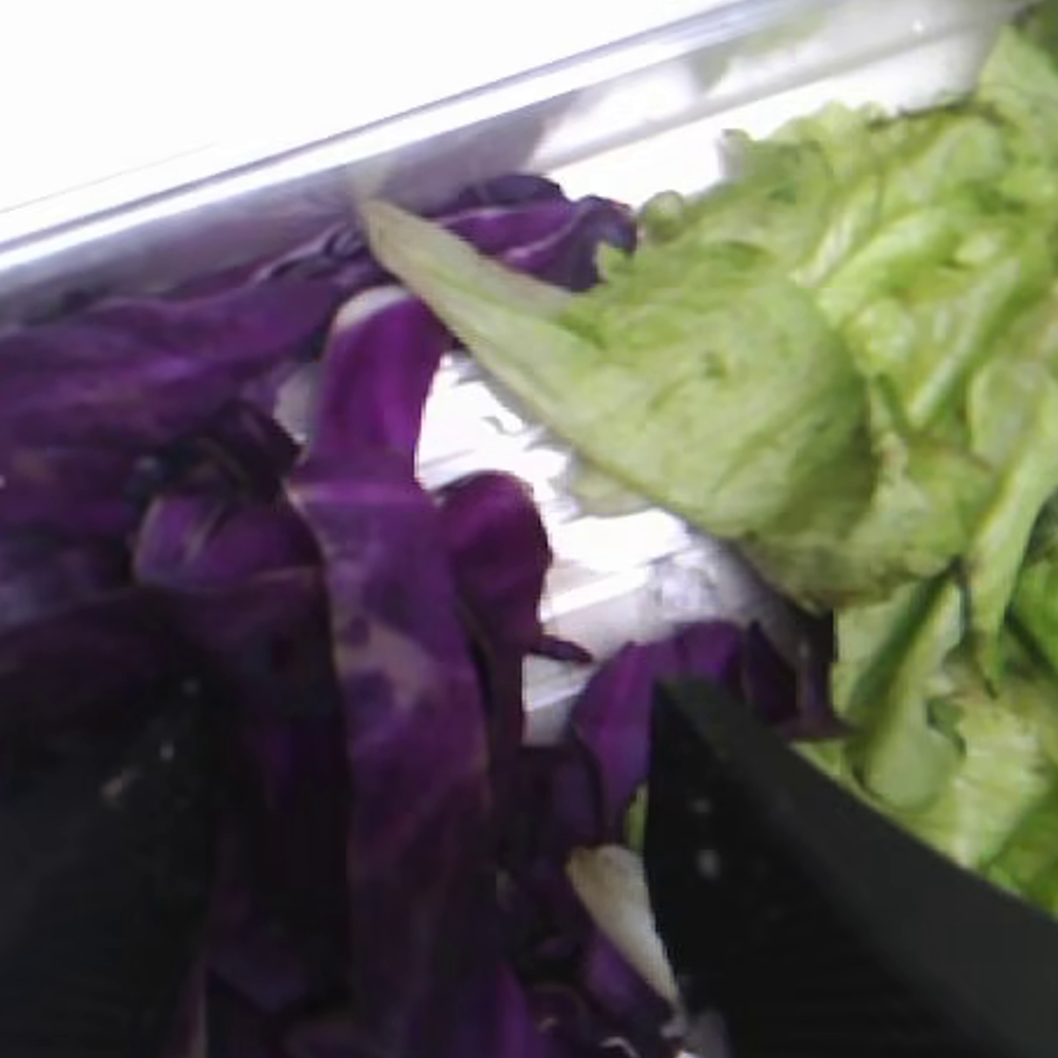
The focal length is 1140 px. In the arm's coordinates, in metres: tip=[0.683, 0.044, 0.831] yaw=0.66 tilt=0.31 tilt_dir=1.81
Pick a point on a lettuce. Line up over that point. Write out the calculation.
Lettuce: pixel (890, 410)
Where the gripper would land: (429, 753)
Error right in the image ≈ 0.053 m
Error up in the image ≈ 0.036 m
Image right, in the arm's axes = (cos(yaw), sin(yaw)) = (cos(0.66), sin(0.66)) = (0.790, 0.613)
Image up, in the arm's axes = (-sin(yaw), cos(yaw)) = (-0.613, 0.790)
Move = error right × image right + error up × image up = 0.053 × (0.790, 0.613) + 0.036 × (-0.613, 0.790) = (0.020, 0.061) m
Target = tip + move = (0.683, 0.044) + (0.020, 0.061) = (0.703, 0.105) m
Length of the move = √(0.020² + 0.061²) = 0.064 m
Lined up already (within 0.02 m)? 0.064 ≥ 0.02, so no
